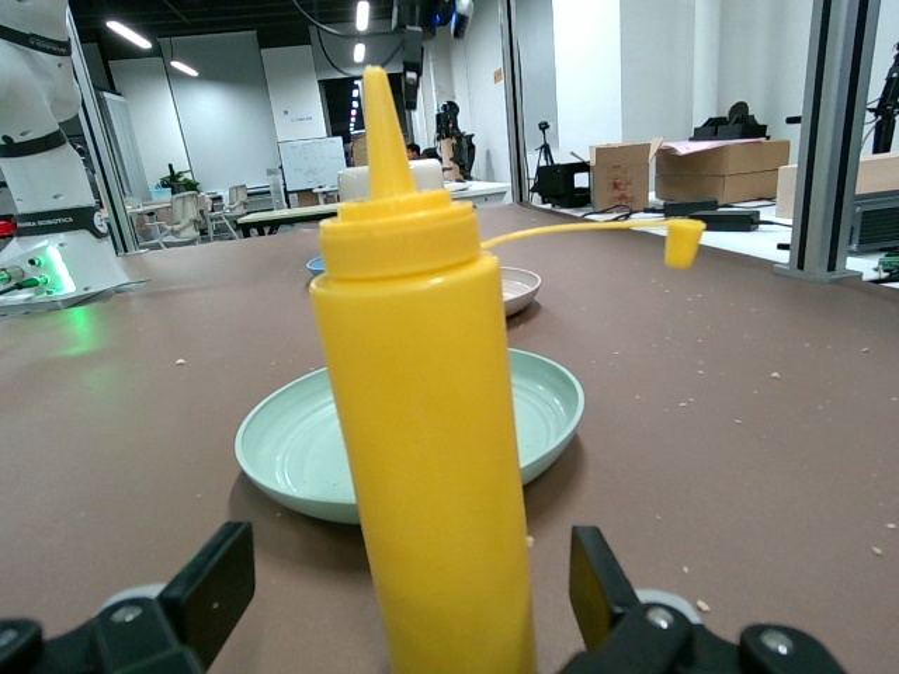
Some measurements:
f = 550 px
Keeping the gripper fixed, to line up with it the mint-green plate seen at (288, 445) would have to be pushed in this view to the right.
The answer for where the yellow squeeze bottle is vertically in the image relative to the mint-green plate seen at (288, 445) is up.
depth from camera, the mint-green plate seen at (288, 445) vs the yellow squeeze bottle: farther
